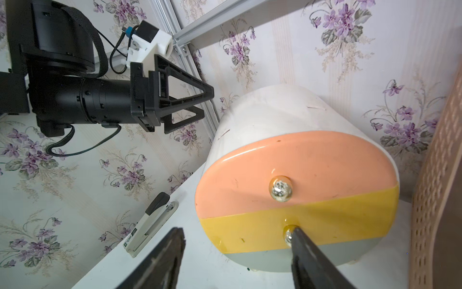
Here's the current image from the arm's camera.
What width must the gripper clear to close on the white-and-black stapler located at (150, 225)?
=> Something like 0.055 m.
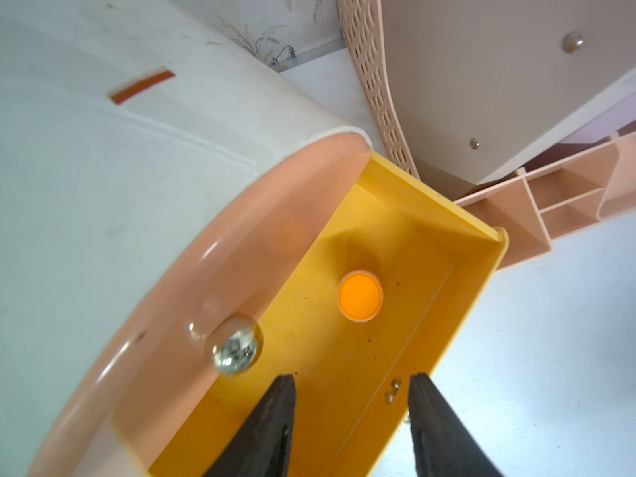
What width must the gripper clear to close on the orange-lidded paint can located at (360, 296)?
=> Something like 0.032 m.
